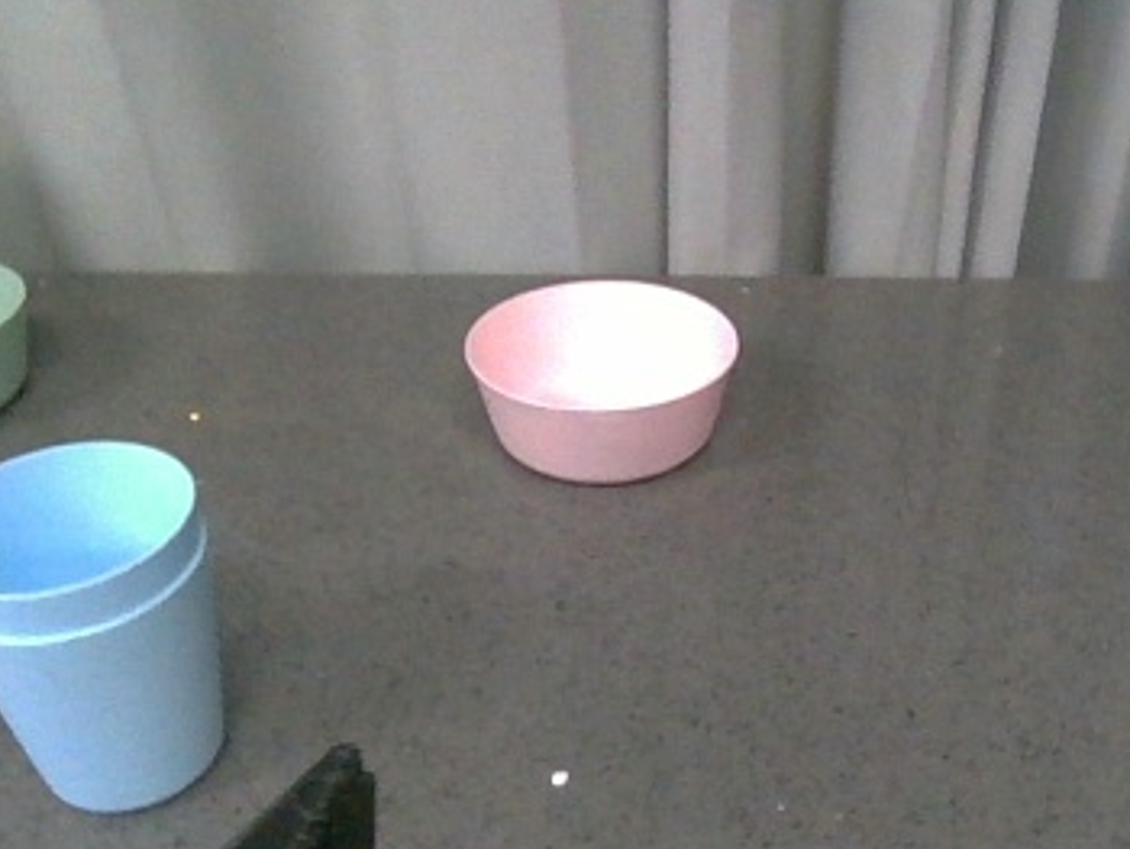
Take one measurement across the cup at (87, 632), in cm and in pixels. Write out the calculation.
True span ≈ 11.7 cm
Edges: (36, 451), (138, 808)
Span in pixels = √((138 − 36)² + (808 − 451)²) = 371 px
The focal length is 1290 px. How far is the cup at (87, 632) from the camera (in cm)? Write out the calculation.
Distance = focal length × true span / span in pixels = 1290 × 11.7 / 371 = 40.7 cm
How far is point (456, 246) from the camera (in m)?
0.746
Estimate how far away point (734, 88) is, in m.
0.666
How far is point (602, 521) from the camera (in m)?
0.539
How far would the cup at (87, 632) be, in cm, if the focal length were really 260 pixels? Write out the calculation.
Distance = focal length × true span / span in pixels = 260 × 11.7 / 371 = 8.2 cm
